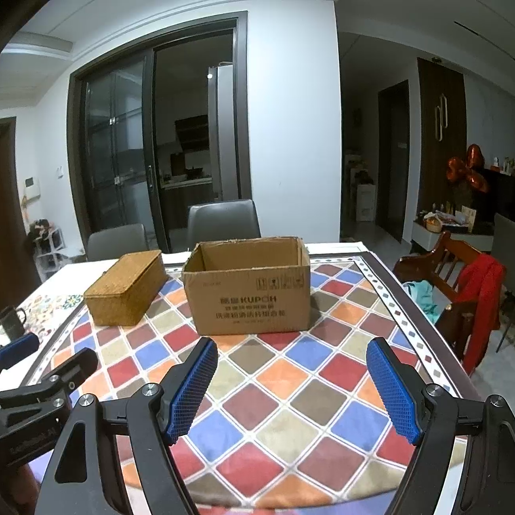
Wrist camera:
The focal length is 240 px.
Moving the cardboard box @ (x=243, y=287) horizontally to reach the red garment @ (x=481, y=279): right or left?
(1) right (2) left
(1) right
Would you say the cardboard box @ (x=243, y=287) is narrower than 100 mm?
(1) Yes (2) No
(2) No
